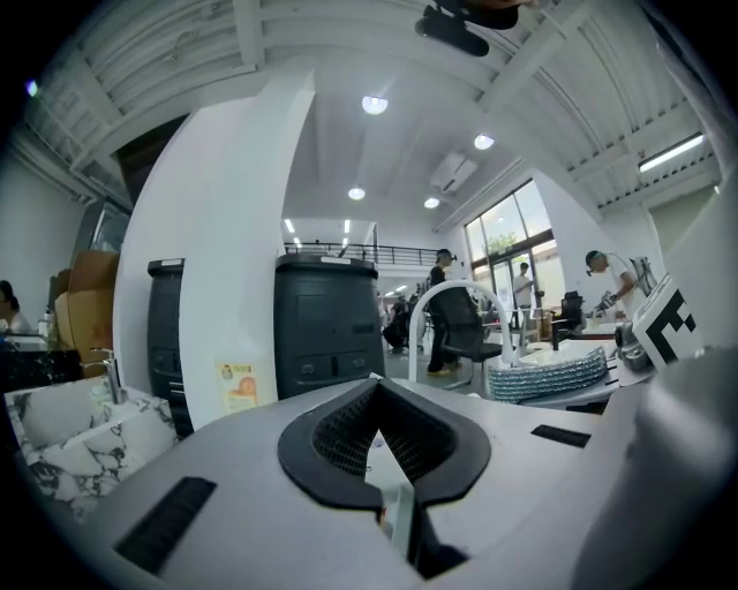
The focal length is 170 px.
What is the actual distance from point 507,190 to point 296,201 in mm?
6280

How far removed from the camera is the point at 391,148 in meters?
3.712

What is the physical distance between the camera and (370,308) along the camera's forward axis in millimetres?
843

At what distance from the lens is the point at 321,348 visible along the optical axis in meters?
0.692

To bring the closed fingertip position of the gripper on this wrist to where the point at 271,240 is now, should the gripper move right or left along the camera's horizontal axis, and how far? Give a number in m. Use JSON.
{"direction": "left", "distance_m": 0.385}

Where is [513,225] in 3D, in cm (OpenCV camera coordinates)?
(390.4, -194.4, 392.5)

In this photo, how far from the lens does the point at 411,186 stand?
4.940m

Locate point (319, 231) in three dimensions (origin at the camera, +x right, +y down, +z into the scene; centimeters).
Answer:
(-178.0, -211.8, 547.3)

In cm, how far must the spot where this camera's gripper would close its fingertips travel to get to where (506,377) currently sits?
14.6

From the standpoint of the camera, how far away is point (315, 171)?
14.192ft

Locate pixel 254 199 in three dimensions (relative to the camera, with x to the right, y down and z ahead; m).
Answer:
(-0.344, -0.274, 0.410)

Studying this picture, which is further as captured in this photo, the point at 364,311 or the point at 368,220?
the point at 368,220

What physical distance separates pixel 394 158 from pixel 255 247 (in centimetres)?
513.1

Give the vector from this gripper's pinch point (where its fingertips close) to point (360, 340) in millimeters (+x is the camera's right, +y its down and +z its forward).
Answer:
(-69, 156, 670)

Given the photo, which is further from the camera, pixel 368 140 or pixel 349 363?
pixel 368 140

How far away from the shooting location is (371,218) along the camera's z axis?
5.557m

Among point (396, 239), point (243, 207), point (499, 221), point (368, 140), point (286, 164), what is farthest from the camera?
point (396, 239)

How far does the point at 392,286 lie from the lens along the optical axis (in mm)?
5733

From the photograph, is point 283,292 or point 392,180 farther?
point 392,180

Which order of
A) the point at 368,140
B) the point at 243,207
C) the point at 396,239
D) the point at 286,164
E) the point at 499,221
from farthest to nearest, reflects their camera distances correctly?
the point at 396,239, the point at 499,221, the point at 368,140, the point at 286,164, the point at 243,207

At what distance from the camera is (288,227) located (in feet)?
17.038

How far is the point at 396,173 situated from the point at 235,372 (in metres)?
5.725

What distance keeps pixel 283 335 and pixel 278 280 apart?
23.2 centimetres

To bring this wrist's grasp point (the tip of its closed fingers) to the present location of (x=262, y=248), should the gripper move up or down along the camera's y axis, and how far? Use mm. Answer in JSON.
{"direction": "up", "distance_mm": 204}

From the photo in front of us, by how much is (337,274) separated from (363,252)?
5.183 m

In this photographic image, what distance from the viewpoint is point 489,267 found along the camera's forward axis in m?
4.735

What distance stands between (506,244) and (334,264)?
541.6cm
